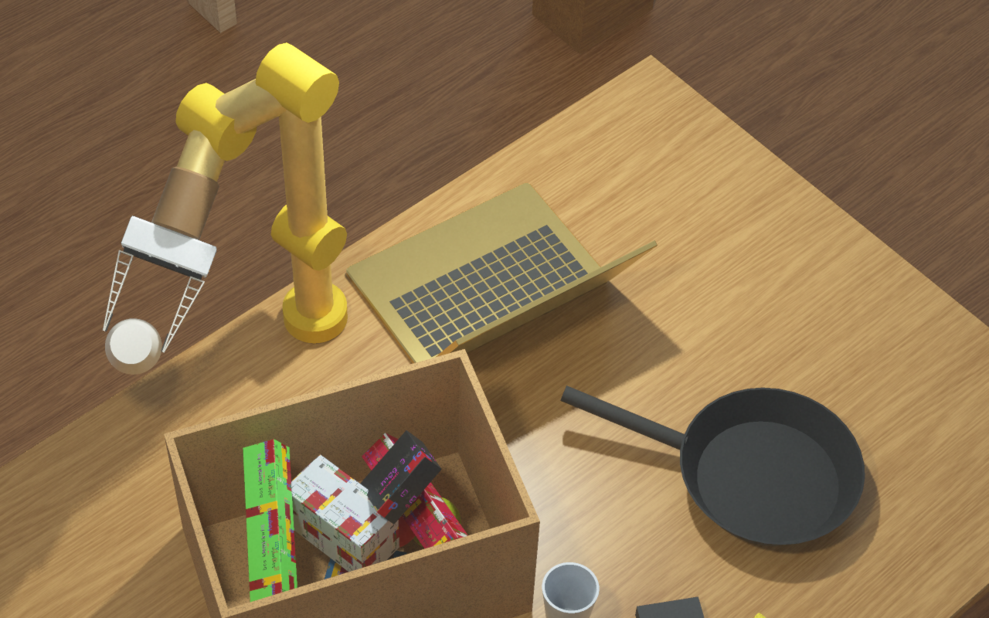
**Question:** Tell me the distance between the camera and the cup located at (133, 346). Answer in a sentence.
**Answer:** Relative to the camera, the cup located at (133, 346) sits at a depth of 2.30 meters.

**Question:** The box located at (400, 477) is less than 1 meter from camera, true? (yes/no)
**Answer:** No.

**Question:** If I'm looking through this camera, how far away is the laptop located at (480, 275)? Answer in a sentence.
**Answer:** Seen from the camera, the laptop located at (480, 275) lies at a depth of 2.73 meters.

